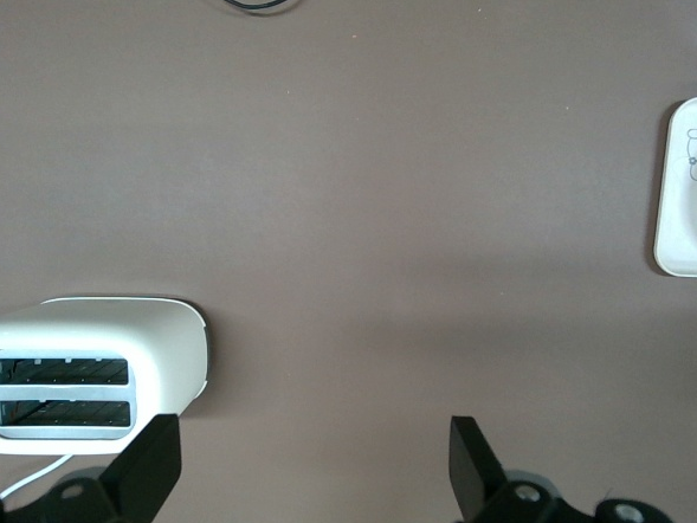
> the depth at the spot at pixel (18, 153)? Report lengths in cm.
56.3 cm
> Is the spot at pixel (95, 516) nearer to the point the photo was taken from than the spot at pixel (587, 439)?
yes
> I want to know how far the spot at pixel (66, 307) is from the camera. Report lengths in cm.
51.7 cm
